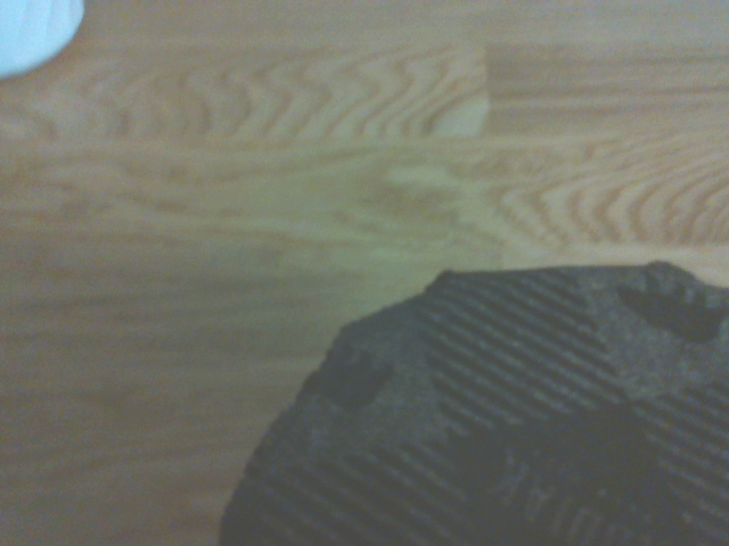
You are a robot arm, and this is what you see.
### Estimate the distance between the camera and point (x=450, y=204). I need it in millimeters. No need to be exact.
261

### How far are point (x=130, y=502) and point (x=48, y=484) from each other in millimeters? No need to be exact.
26

### Point (x=103, y=490) is how far from the camera in millimeters? No need to be exact.
208

### the depth at point (x=120, y=491) in millimeters? No need to be exact.
208

